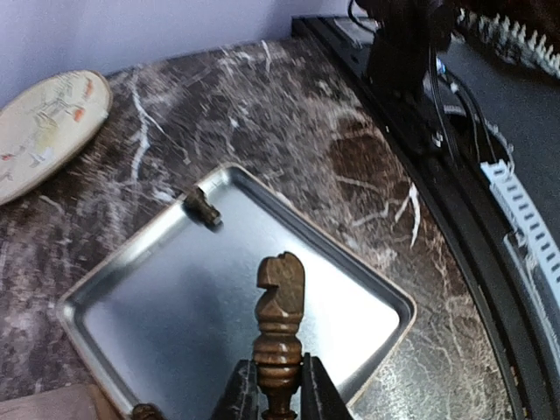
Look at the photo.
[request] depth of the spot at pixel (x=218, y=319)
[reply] The camera is 6.8 in from the spot at pixel (x=218, y=319).
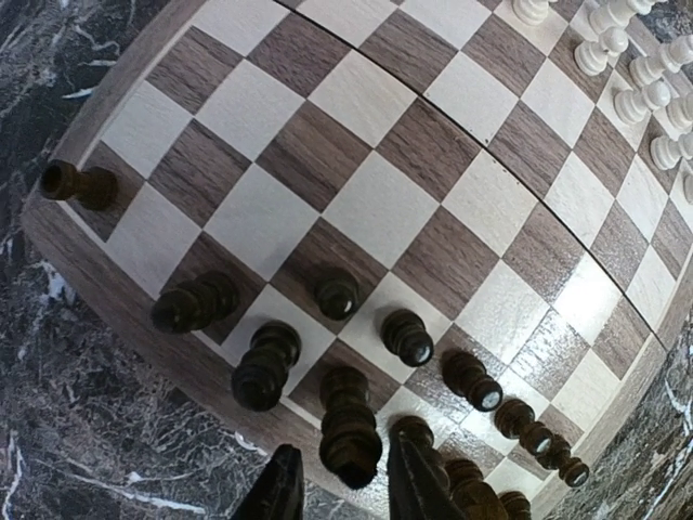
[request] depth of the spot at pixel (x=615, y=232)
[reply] The camera is 5.1 in from the spot at pixel (x=615, y=232).
